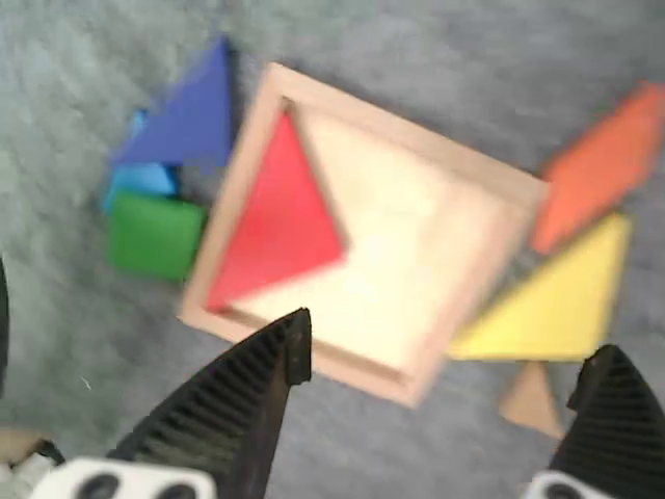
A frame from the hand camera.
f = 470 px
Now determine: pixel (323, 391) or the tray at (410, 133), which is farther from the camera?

Pixel (323, 391)

